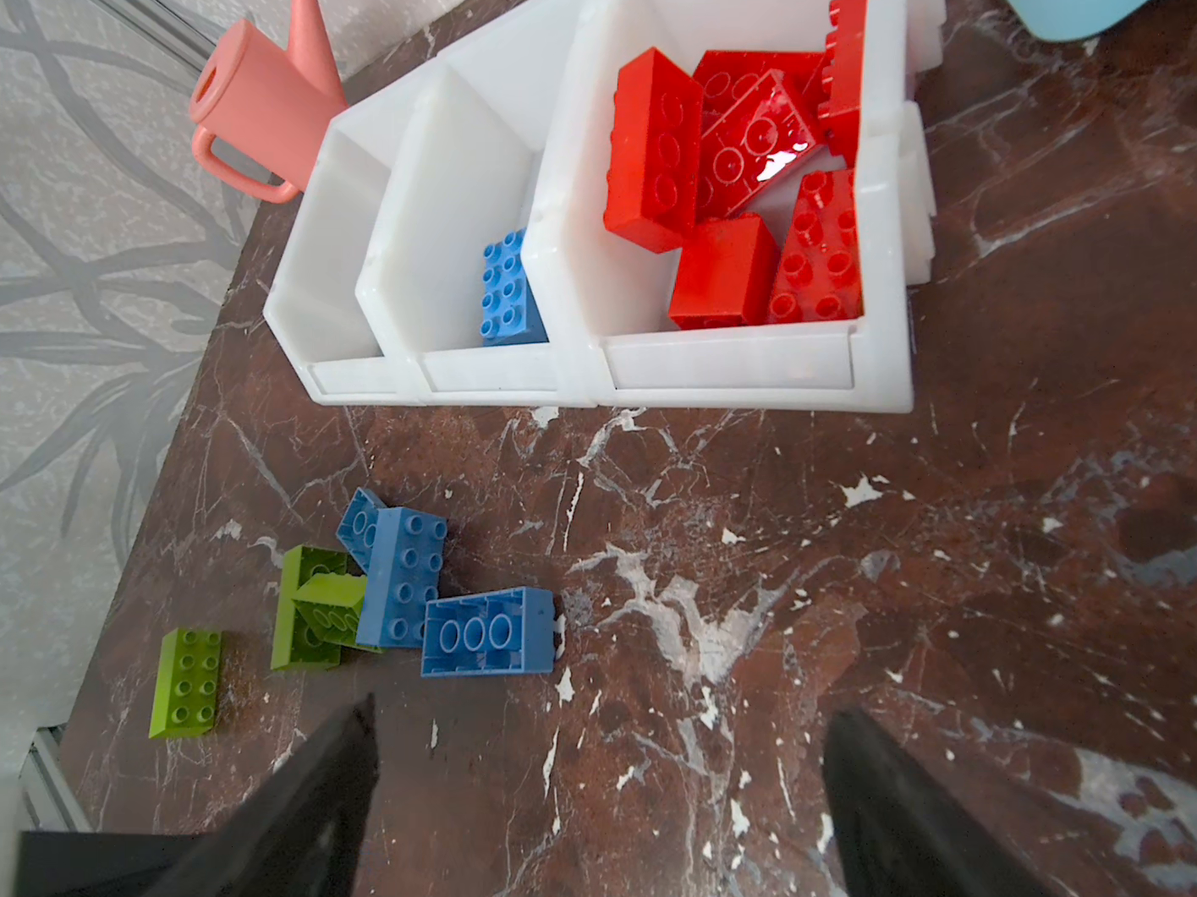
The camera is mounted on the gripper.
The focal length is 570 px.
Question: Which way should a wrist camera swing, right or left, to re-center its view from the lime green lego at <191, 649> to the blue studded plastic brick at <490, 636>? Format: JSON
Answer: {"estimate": "right"}

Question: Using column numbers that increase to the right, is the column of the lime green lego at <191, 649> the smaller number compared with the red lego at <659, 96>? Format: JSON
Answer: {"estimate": "yes"}

